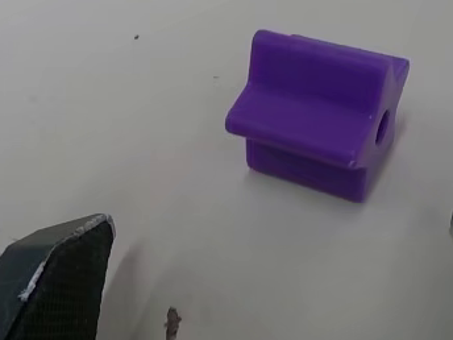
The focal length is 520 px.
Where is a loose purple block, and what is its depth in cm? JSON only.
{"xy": [320, 116], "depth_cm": 10.2}
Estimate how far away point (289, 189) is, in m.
0.118
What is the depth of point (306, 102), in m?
0.105
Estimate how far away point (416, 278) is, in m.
0.102
